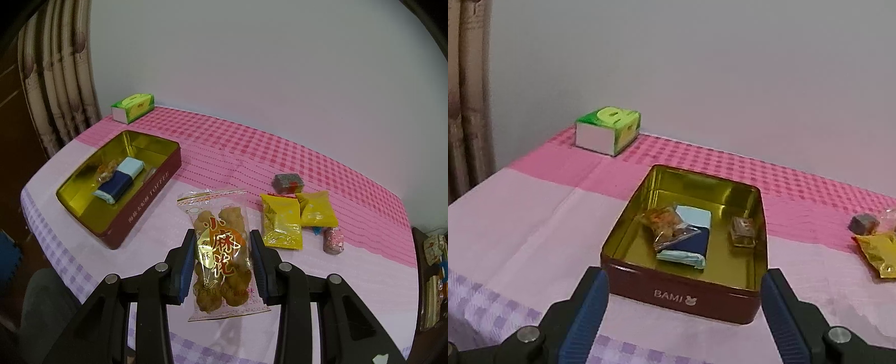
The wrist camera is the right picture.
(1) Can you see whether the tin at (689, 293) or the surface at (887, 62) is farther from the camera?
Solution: The surface at (887, 62)
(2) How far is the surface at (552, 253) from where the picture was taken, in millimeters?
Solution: 358 millimeters
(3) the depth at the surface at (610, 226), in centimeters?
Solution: 42.7 centimeters
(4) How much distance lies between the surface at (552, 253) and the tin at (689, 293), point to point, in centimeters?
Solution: 17.6 centimeters
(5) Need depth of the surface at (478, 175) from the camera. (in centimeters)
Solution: 89.3 centimeters
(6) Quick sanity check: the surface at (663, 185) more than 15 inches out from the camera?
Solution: Yes
